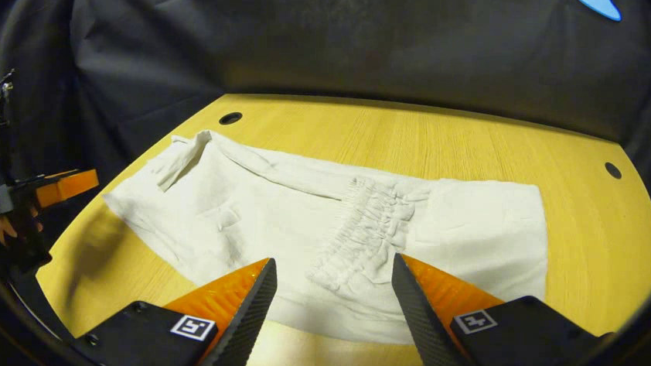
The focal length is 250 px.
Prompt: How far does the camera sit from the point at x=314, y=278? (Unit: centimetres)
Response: Approximately 20.5 cm

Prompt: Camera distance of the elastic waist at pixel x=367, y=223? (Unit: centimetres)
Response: Approximately 22.2 cm

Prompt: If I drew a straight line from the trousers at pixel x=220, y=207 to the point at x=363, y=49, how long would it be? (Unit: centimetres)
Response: Approximately 39.2 cm

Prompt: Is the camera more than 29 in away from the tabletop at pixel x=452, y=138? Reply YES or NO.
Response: NO

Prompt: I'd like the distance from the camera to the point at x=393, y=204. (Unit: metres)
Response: Approximately 0.246 m

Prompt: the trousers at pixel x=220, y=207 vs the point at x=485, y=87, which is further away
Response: The point at x=485, y=87

